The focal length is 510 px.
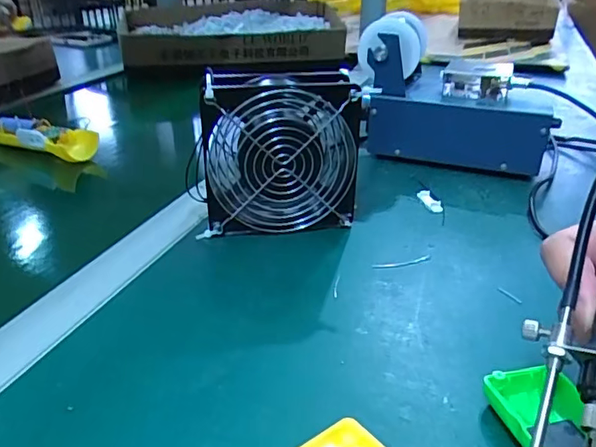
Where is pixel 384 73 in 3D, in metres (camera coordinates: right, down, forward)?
(0.089, -0.155, 0.530)

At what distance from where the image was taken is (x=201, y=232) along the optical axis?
41.6 centimetres

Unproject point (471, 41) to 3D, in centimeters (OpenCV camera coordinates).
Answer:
(37.3, -39.3, 110.5)

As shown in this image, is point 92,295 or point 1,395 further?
point 92,295

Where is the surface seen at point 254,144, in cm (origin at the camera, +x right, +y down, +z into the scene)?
(-3.3, -5.9, 38.1)

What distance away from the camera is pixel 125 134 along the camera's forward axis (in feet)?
3.429

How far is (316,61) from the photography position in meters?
0.972

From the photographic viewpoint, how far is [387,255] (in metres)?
0.394

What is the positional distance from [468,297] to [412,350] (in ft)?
0.232

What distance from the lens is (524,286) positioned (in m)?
0.359

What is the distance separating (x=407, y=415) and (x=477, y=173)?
33.1cm

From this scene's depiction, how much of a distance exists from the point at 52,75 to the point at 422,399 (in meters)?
0.810

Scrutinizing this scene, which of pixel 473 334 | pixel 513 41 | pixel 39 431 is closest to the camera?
pixel 39 431

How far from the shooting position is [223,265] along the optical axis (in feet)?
1.245

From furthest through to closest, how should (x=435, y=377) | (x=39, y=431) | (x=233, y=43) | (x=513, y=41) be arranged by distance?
(x=513, y=41) > (x=233, y=43) > (x=435, y=377) > (x=39, y=431)

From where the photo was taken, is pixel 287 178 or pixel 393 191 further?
pixel 393 191

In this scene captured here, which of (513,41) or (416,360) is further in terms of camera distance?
(513,41)

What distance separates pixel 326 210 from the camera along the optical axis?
0.421 m

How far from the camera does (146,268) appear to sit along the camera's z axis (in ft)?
1.239

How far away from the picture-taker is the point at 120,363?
0.969 feet

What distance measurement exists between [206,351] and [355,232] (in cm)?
17.1

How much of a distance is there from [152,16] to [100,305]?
96.9cm

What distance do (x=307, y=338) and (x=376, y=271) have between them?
87mm
